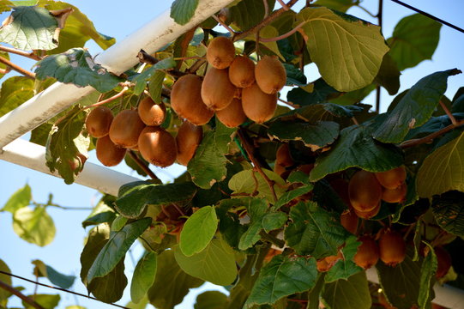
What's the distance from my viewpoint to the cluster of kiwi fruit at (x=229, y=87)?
Roughly 116 cm from the viewpoint.
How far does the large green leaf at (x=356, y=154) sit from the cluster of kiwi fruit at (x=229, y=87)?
approx 19 cm
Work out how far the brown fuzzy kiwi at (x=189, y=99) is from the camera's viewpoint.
The brown fuzzy kiwi at (x=189, y=99) sits about 118 cm away.
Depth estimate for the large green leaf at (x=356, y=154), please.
Somewhere near 122 cm.
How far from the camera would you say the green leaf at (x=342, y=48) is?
It's 130 cm away.
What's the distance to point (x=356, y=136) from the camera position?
Close to 126 cm.
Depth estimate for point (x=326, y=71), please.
It's roughly 132 cm from the lens.
